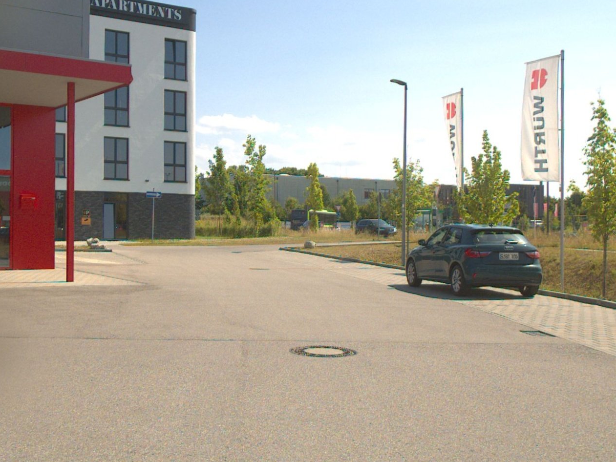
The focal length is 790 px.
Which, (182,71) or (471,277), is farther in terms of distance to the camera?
(182,71)

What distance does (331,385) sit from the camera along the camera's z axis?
720cm

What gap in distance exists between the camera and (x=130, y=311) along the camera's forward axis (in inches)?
464

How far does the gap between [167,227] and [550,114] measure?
29.9 metres

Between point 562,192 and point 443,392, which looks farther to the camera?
point 562,192

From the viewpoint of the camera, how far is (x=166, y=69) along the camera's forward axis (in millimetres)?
50796

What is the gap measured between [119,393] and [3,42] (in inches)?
432

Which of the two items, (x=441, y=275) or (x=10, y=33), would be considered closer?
(x=10, y=33)

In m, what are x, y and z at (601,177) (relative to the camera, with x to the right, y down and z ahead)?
(8.27, -1.46, 22.74)

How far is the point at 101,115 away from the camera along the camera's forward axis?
47.7 m

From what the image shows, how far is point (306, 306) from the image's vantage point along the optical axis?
13076 millimetres

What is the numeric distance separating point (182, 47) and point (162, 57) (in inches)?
77.5

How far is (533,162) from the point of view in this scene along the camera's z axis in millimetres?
26683

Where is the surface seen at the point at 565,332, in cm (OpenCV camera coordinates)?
(354, 133, 1111)

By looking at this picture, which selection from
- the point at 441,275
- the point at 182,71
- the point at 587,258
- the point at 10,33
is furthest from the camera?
the point at 182,71

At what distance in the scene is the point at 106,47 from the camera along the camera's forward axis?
158 feet

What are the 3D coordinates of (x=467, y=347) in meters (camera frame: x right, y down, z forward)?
(1.86, 1.30, 9.36)

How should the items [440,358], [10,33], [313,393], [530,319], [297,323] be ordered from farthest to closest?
[10,33]
[530,319]
[297,323]
[440,358]
[313,393]

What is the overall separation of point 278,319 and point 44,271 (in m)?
9.87

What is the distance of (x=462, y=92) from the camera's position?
3256 cm

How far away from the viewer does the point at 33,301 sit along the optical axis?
12.7 metres

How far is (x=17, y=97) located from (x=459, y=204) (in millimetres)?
17005

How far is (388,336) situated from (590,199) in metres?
14.3
